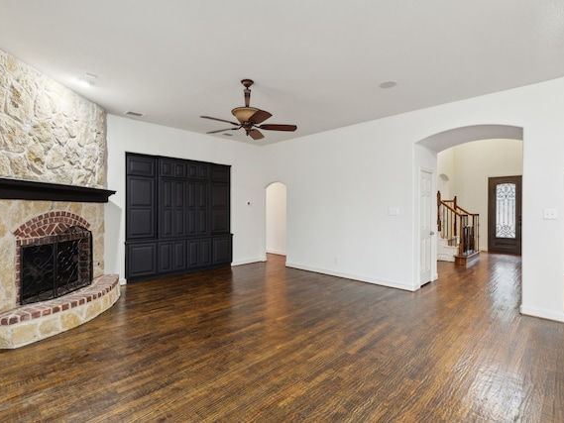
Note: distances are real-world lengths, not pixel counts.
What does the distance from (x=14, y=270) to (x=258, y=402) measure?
2.97 meters

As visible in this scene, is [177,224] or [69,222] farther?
[177,224]

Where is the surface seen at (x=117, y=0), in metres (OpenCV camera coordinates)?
(-1.25, -1.60, 2.35)

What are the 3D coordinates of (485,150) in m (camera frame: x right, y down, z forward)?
(6.17, -1.87, 9.56)

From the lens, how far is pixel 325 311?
13.2 ft

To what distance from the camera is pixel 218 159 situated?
22.6 ft

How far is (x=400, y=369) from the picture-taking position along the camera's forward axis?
263 centimetres

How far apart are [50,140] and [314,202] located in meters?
4.51

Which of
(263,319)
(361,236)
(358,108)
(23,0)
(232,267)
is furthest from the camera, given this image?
(232,267)

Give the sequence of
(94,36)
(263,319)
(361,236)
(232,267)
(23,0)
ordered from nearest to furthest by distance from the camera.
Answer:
(23,0)
(94,36)
(263,319)
(361,236)
(232,267)

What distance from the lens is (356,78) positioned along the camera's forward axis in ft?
12.4

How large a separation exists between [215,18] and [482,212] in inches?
386

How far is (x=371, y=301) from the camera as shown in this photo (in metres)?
4.47

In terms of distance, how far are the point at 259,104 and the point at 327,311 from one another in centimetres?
313

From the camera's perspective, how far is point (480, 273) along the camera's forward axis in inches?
249

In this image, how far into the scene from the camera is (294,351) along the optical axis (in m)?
2.93

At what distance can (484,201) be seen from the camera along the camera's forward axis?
378 inches

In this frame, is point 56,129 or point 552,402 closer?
point 552,402

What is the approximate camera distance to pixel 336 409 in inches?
82.7

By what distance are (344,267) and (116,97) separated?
474 centimetres

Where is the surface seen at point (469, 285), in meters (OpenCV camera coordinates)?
(3.19, 1.26, 5.36)

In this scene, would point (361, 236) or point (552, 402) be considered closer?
point (552, 402)

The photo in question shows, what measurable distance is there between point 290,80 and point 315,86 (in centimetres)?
38
